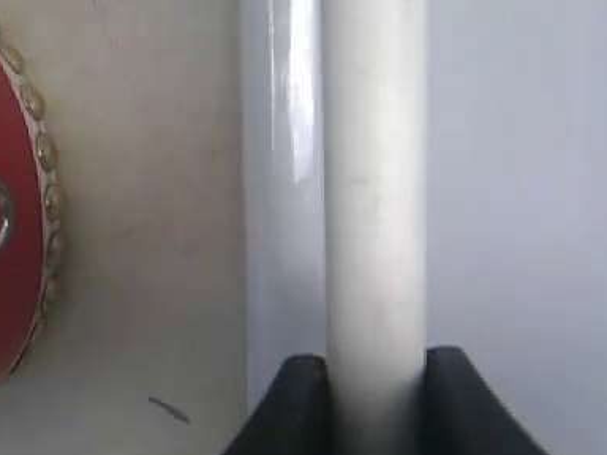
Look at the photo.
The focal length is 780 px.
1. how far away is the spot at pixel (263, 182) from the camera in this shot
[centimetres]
Looks like 16.8 cm.
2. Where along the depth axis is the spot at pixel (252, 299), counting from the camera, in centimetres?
Around 18.1 cm.
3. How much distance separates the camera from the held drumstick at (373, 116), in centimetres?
The depth is 9.4 cm.
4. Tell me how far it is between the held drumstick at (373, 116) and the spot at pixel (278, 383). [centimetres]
approx 3.9 cm
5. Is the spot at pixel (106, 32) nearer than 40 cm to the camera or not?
yep
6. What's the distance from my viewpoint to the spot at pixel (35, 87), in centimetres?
About 20.7 cm.
